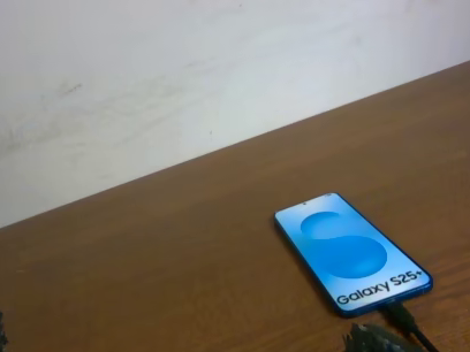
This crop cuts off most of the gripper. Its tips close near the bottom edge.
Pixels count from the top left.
The phone lies ahead of the gripper tips, along the gripper axis, by 18 cm.
Lining my fingers up with the phone takes a sideways move of 15 cm to the right.
